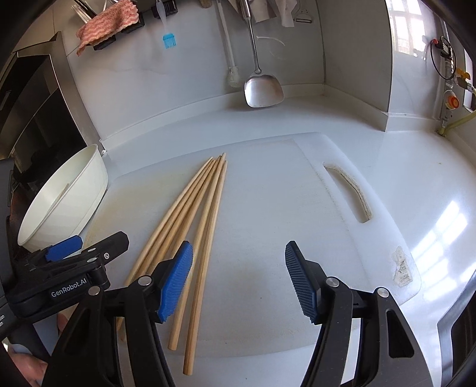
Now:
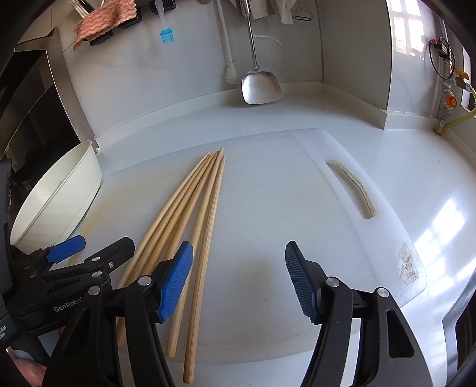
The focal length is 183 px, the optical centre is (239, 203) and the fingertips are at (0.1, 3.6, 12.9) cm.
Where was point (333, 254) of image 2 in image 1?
[327, 257]
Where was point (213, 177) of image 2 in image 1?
[215, 181]
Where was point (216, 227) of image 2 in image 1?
[217, 230]
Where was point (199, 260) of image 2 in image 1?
[200, 261]
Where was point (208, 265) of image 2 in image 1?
[209, 266]
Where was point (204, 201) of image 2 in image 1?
[207, 205]
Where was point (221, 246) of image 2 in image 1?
[221, 247]
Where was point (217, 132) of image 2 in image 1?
[220, 136]
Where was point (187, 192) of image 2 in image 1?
[190, 196]
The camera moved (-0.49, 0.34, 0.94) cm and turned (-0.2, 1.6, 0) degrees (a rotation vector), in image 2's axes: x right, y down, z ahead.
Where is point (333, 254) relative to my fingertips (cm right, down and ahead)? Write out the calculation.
Match in image 1: (327, 257)
Lens distortion: too large to triangulate
Depth ≈ 12.5 cm
Right of the camera ≈ 7.3 cm
Down from the camera ≈ 4.0 cm
From the fingertips = (right, down, depth) − fingertips = (7.3, 4.0, 12.5) − (0.1, 3.6, 12.9) = (7.2, 0.4, -0.4) cm
Between the fingers? no
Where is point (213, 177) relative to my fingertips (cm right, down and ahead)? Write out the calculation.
Match in image 1: (215, 181)
Lens distortion: small
Corrected for the turn = (215, 181) rotated by (0.2, -1.6, 0) degrees = (210, 180)
Disparity in x = 210 − 213 = -3 px, too small to triangulate
Depth ≈ 19.9 cm
Right of the camera = (x − centre x) × depth / focal length = (213 − 239) × 19.9 / 183 = -2.8 cm
Down from the camera = (y − centre y) × depth / focal length = (177 − 203) × 19.9 / 183 = -2.8 cm
From the fingertips = (right, down, depth) − fingertips = (-2.8, -2.8, 19.9) − (0.1, 3.6, 12.9) = (-2.9, -6.4, 7.0) cm
Between the fingers? no
